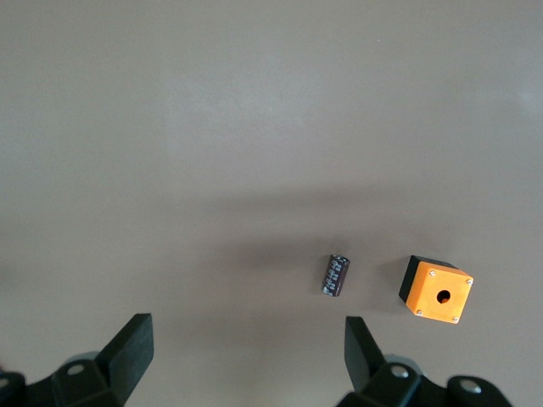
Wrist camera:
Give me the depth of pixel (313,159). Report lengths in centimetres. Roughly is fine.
52 centimetres
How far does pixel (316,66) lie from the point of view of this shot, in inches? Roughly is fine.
19 inches
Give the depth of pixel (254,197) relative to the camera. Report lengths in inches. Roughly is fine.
21 inches
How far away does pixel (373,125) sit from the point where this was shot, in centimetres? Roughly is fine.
51 centimetres
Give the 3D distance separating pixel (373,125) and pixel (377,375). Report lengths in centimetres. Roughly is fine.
46 centimetres
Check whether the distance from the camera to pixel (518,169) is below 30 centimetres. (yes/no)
No
